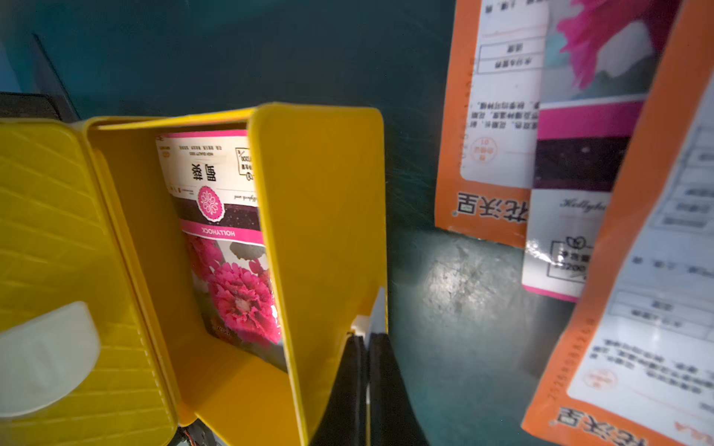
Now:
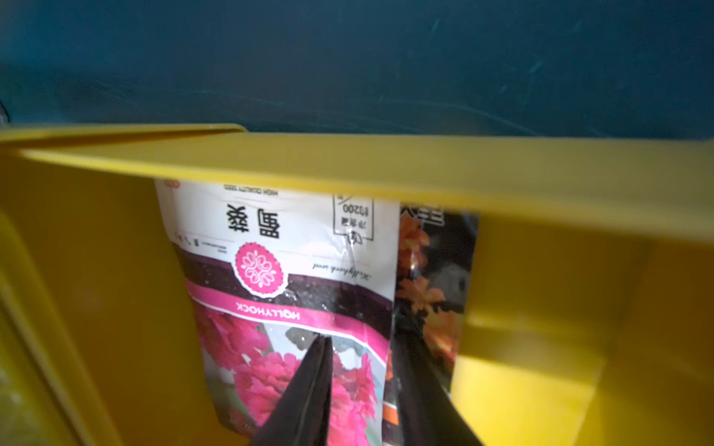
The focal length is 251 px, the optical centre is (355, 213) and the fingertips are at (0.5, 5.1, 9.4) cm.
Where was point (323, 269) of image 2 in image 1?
[239, 198]
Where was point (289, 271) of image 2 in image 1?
[224, 202]
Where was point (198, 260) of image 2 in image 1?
[181, 201]
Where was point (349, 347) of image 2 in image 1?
[262, 253]
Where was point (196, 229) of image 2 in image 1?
[178, 182]
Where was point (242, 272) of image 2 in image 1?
[202, 206]
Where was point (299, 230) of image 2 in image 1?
[224, 175]
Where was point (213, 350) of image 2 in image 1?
[196, 268]
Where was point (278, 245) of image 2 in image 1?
[216, 185]
